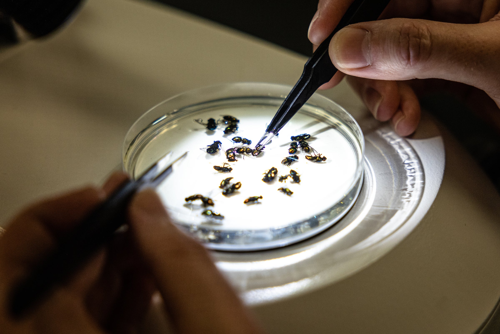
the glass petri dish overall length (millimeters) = 89
